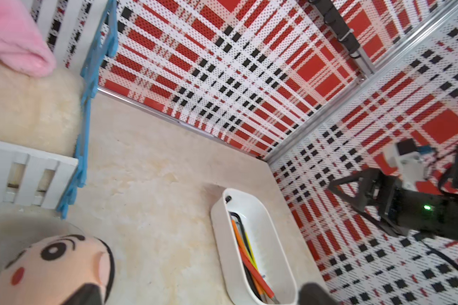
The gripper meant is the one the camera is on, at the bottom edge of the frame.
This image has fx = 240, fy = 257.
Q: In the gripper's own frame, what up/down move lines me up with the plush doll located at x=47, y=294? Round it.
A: Go 0.10 meters down.
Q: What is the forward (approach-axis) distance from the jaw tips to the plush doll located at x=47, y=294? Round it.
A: I'd say 0.08 meters.
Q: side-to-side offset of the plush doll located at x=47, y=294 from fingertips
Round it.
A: Looks like 0.13 meters to the left.
